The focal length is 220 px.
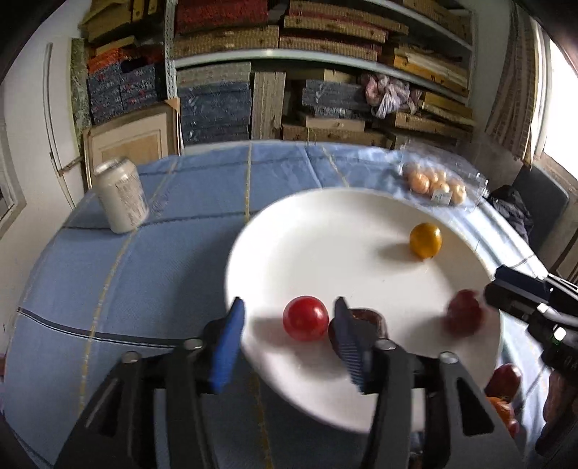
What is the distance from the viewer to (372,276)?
0.650 feet

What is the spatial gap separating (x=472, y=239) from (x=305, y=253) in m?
0.276

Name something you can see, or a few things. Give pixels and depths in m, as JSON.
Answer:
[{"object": "yellow-orange fruit", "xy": [425, 240], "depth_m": 0.200}, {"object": "bright red tomato", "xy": [305, 318], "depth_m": 0.128}]

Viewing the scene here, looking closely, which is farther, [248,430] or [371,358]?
[248,430]

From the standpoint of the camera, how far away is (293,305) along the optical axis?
0.135 metres

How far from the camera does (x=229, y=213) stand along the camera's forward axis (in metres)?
0.273

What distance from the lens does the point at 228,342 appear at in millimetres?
82

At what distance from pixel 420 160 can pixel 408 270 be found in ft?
0.883

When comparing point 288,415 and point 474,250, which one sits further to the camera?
point 474,250

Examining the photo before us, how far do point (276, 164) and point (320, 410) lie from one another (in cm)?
37.8

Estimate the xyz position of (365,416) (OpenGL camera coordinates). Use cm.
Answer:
(4.2, -9.6, -9.2)

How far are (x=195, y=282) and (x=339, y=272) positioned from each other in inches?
5.27

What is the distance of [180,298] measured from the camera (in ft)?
0.581

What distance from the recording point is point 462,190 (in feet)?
1.067

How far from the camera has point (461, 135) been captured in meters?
1.033

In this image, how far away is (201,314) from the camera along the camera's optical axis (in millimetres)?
167

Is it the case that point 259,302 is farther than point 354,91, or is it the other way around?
point 354,91

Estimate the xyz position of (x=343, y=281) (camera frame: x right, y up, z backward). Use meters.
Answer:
(0.048, -0.032, -0.193)
